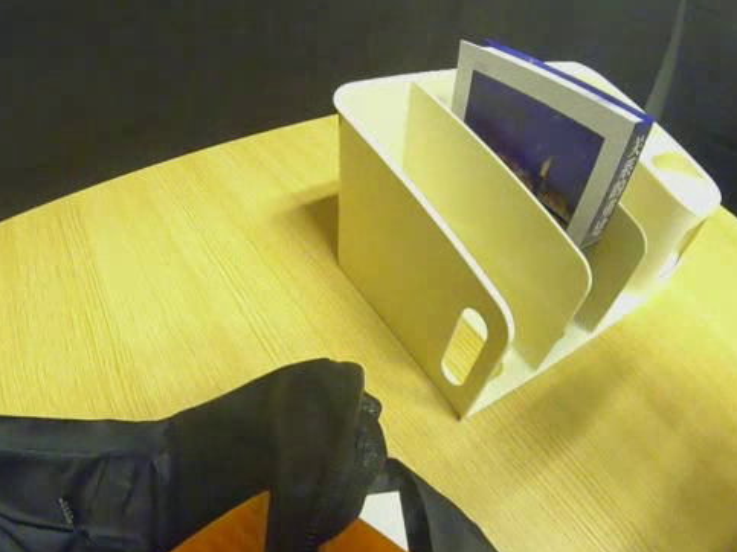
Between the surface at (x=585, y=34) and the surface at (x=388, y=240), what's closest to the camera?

the surface at (x=388, y=240)

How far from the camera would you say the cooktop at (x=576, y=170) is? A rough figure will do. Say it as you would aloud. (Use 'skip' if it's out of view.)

skip

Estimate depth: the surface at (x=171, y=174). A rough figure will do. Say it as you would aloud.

fifty-seven centimetres

